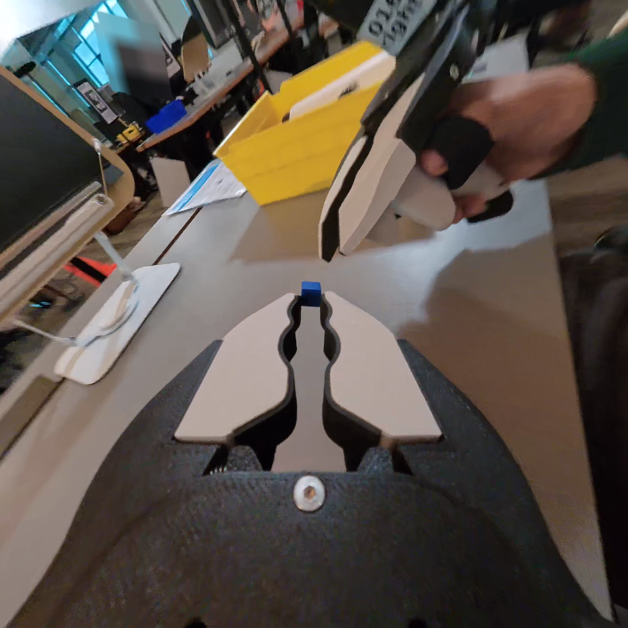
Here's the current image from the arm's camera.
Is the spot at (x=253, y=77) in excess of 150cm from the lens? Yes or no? Yes
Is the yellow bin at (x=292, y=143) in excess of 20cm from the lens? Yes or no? Yes
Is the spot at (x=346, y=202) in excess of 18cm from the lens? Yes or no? No
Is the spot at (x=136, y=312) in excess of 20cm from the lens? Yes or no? Yes
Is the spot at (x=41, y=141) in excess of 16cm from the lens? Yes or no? Yes
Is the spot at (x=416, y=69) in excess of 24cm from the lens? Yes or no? No
